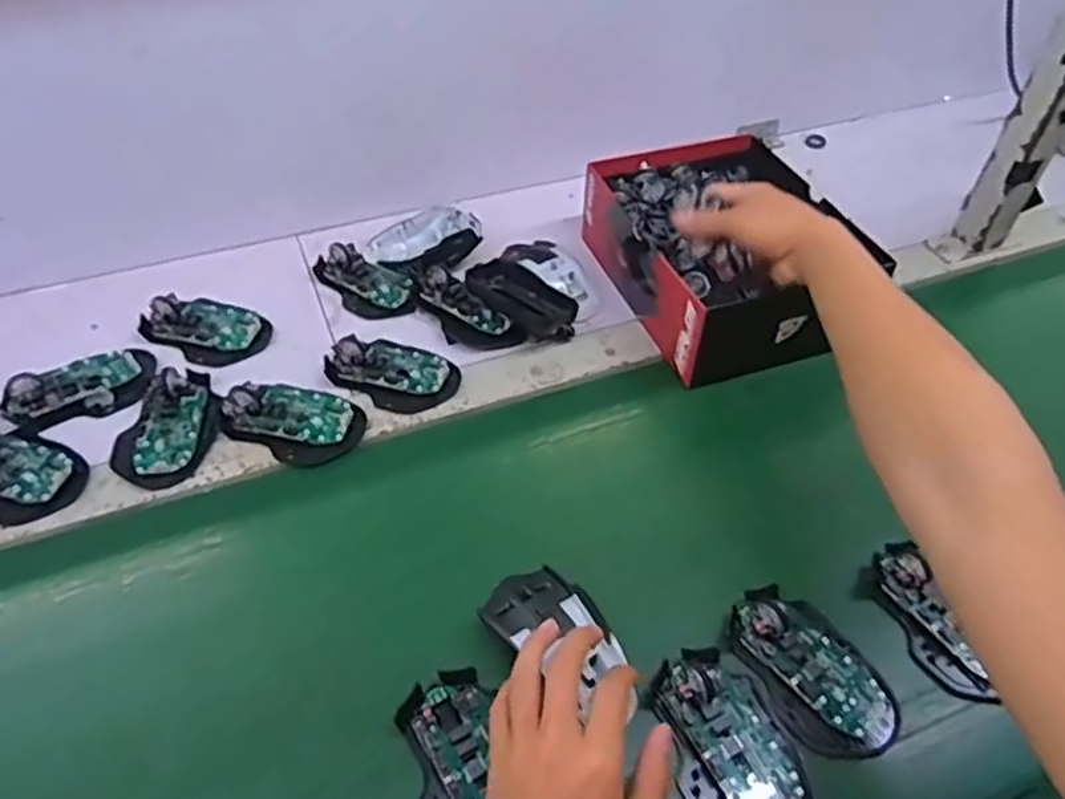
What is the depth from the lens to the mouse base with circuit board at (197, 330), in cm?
70.4
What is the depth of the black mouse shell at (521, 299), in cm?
72.2
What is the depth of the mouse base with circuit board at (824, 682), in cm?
50.3
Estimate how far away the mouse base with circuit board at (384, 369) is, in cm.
67.3
